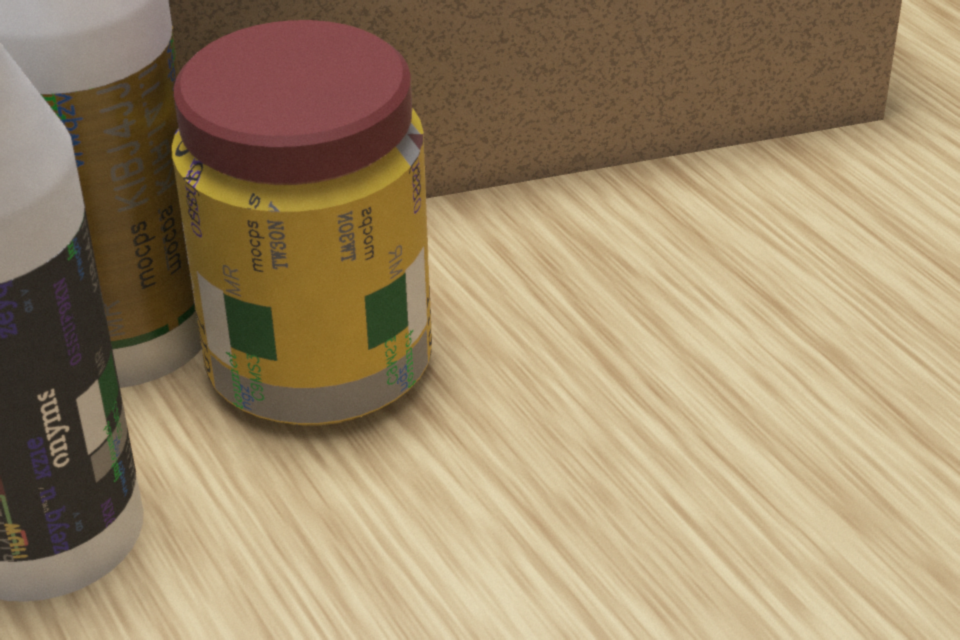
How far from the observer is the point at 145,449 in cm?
49.0

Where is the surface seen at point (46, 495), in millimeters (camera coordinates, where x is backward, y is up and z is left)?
(-426, -43, 107)

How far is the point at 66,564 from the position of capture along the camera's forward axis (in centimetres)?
44.2

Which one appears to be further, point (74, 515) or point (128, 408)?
point (128, 408)

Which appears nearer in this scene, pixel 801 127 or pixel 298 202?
pixel 298 202

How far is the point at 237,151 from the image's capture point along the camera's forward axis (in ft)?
1.432

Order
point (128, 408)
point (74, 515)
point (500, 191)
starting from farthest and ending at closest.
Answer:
point (500, 191), point (128, 408), point (74, 515)

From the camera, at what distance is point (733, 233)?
0.566 m

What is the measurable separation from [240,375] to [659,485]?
0.397 feet

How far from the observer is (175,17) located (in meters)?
0.518

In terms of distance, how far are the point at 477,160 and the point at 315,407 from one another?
0.432ft

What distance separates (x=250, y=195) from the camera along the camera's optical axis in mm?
444

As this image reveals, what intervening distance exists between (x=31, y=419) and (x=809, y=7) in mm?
304

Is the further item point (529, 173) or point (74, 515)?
point (529, 173)

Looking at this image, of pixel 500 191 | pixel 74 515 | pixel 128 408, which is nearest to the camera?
pixel 74 515

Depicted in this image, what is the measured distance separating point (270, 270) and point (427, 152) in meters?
0.131

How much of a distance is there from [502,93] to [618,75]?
40 millimetres

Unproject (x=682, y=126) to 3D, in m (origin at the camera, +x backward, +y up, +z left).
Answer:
(-0.595, 0.067, -0.070)

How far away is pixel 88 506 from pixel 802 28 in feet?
0.964

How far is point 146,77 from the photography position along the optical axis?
45.8 cm

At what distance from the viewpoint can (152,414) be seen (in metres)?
0.502

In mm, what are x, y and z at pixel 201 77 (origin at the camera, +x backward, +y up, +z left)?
(-456, 64, 74)

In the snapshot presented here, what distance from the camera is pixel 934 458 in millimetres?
483
